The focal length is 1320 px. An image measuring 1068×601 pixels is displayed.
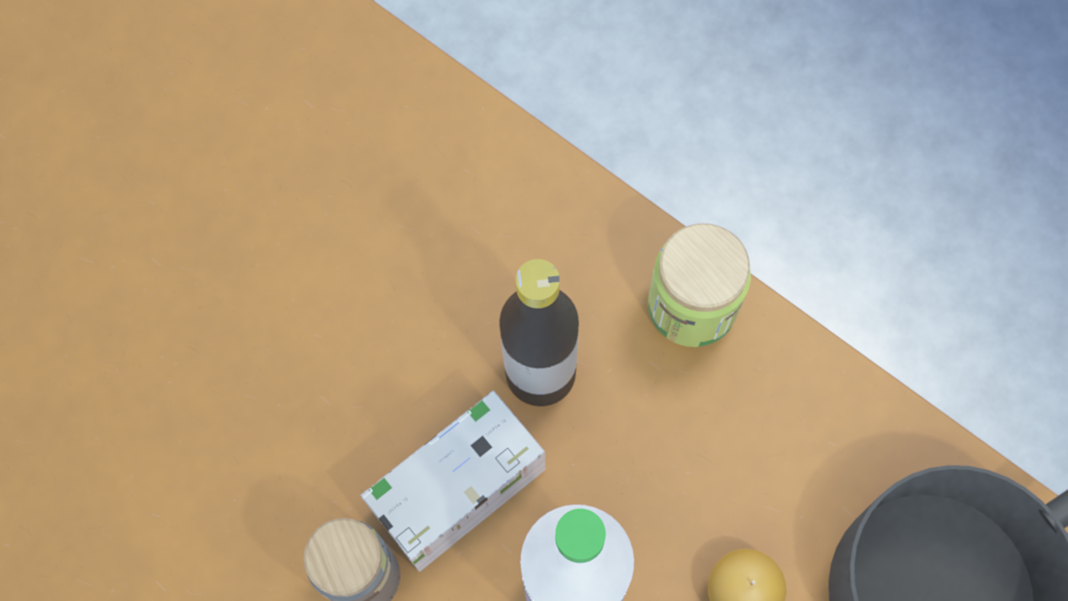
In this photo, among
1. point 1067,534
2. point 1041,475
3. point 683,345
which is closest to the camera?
point 1067,534

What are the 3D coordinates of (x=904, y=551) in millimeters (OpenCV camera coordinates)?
(299, 203, 1067)

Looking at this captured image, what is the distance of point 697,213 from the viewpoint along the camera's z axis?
2110 millimetres

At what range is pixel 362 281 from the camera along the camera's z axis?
1.154m

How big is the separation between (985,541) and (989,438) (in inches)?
38.14

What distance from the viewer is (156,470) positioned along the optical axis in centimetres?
110.1

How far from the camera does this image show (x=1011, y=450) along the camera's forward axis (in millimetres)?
1978

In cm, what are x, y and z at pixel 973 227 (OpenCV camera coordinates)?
(69.7, -11.5, 209.6)

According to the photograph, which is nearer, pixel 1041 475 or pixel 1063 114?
pixel 1041 475

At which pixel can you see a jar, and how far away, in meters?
(699, 284), 1.039 meters

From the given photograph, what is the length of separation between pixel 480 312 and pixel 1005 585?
1.586 ft

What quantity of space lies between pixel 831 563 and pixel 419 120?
0.528 meters

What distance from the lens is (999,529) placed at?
3.517 feet

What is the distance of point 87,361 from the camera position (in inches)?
44.62

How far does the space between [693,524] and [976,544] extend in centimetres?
22.8

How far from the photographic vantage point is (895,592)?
1057 millimetres

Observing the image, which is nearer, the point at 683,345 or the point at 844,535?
the point at 844,535

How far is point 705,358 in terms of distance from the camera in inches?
44.35
